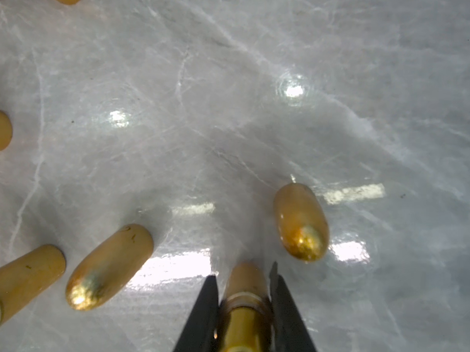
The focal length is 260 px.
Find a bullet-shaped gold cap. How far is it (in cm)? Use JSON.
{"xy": [118, 258], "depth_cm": 10.4}
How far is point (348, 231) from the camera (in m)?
0.12
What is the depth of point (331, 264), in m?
0.12
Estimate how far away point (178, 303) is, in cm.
12.7
